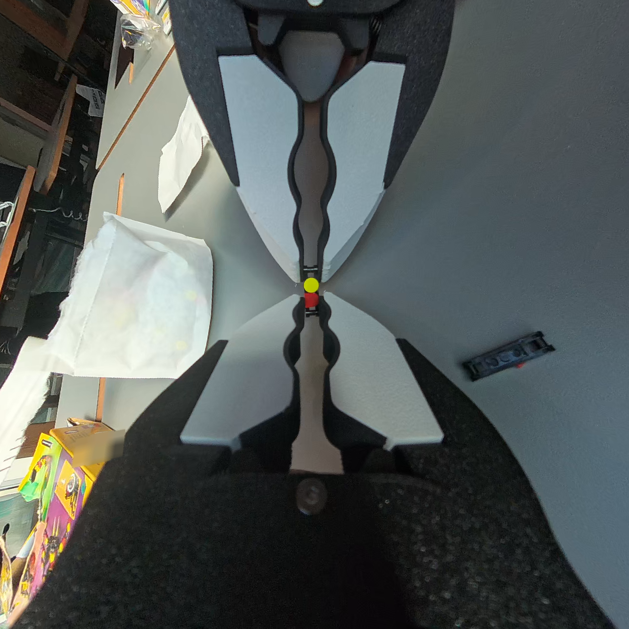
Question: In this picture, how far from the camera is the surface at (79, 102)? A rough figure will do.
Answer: 215 cm

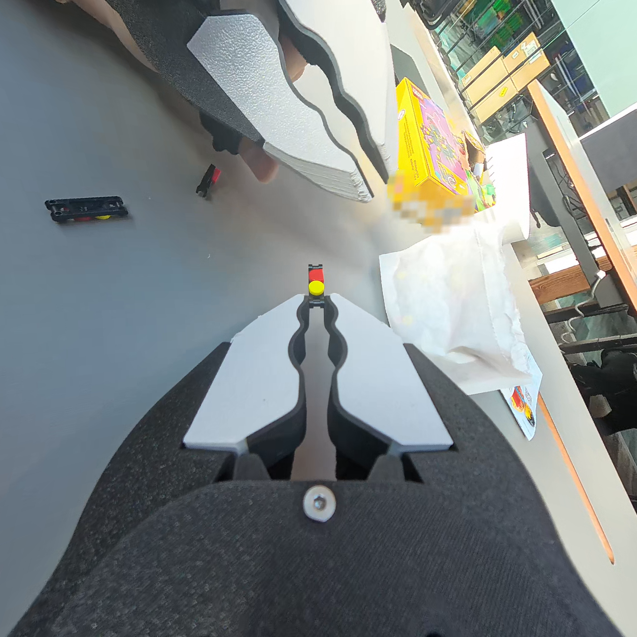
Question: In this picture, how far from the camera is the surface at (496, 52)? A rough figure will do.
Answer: 303 cm

